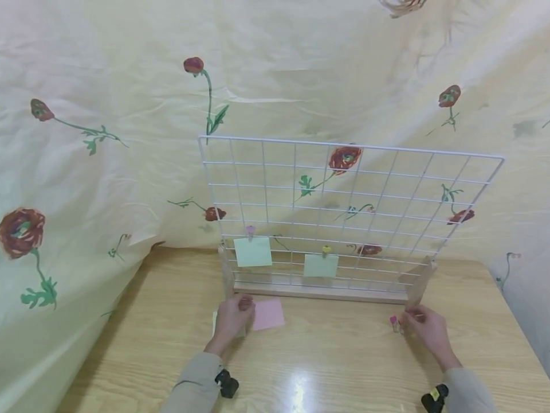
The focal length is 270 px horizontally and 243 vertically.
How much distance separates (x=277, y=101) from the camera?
1.412ft

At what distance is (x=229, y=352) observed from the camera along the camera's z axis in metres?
0.621

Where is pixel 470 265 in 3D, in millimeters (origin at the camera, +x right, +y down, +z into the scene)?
(562, 188, 736)

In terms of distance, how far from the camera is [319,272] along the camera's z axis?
0.629 meters

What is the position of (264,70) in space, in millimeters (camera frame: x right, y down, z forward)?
(-15, -216, 392)

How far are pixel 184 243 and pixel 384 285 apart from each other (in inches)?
22.88

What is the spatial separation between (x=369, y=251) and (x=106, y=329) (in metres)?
0.692

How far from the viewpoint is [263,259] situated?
60.1 cm

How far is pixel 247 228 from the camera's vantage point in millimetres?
582

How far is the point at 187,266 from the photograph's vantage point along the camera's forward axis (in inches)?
31.43

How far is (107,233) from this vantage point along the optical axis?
0.583 meters

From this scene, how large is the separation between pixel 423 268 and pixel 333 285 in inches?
8.99

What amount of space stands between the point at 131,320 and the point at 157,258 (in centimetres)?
19.5

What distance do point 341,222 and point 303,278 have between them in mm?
197

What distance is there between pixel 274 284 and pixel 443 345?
0.396 m

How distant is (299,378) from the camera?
56.2cm

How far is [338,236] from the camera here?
29.24 inches

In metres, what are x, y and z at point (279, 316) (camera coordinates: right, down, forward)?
(0.011, 0.304, 0.675)

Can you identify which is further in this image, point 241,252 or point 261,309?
point 261,309
